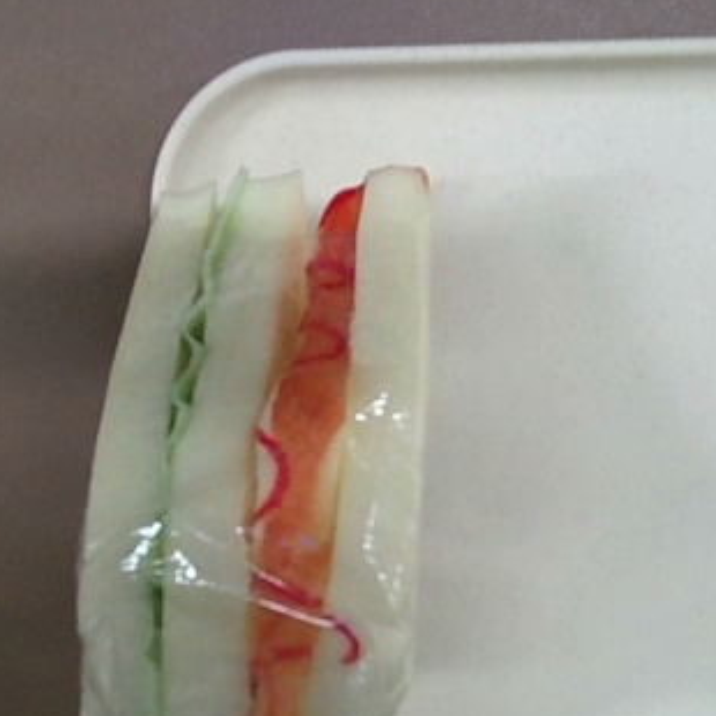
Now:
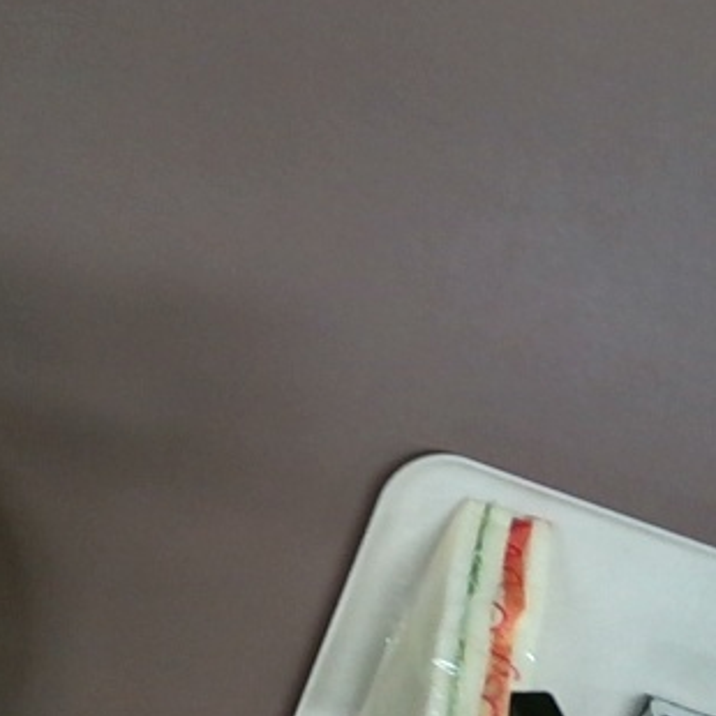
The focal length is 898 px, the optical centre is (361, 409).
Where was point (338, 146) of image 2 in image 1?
out of view
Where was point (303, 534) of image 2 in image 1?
[70, 367]
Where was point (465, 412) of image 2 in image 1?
out of view
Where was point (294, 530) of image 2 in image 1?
[49, 364]
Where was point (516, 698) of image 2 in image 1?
on the gripper
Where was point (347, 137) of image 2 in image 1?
out of view
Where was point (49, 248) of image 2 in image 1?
out of view
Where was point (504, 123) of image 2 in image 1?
out of view
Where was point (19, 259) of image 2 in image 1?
out of view
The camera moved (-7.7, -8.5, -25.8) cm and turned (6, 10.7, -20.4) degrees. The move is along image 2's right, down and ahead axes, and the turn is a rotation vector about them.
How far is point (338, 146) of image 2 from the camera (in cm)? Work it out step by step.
Match in image 1: out of view, so can't triangulate
Depth by eye ≈ 43.1 cm
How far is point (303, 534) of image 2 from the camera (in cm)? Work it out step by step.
Match in image 1: (70, 367)
Lens distortion: small
Without the rotation = (70, 367) rotated by (-6, -10.7, 20.4) degrees = (-104, 322)
Parallax in x = -104 - 303 = -407 px
Pixels from centre = -104 - 361 = -465 px
Depth = (focal length · move right - pixels from centre · move ahead) / parallax = (898 · (-7.7) - (-465) · (-25.8)) / (-407) = (-6914.6 - 11997) / (-407) = -18911.6 / (-407) = 46.5 cm
